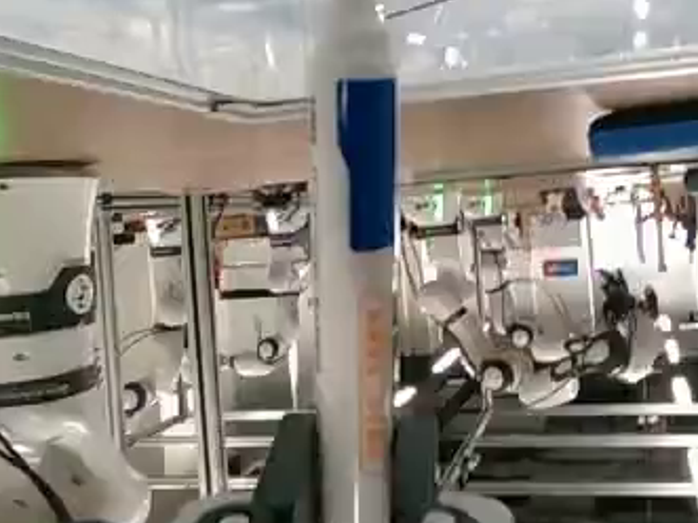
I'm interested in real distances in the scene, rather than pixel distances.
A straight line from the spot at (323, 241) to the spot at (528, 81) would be 24.9 cm long.
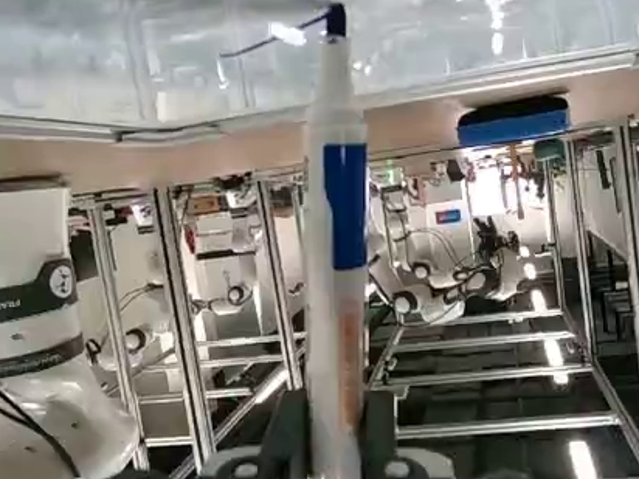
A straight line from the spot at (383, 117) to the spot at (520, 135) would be 16.9 cm long.
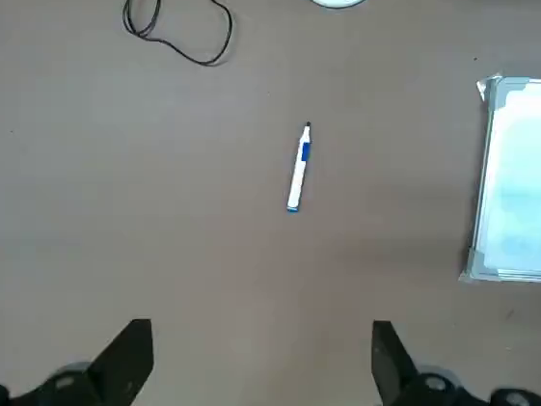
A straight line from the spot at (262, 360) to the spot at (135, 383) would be 53.4 cm long.
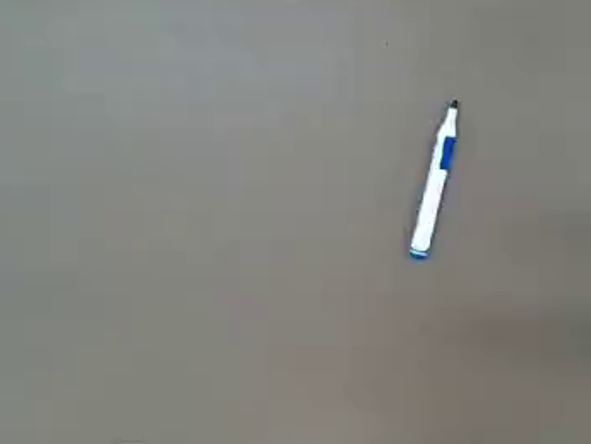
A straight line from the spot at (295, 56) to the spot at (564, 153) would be 24.2 cm long.
